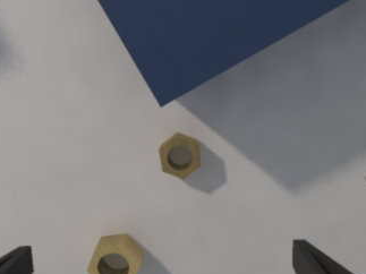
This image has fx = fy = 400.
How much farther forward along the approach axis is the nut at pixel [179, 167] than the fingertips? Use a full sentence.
Along the gripper's pointing direction, the nut at pixel [179, 167] lies ahead of the fingertips by 1.8 centimetres.

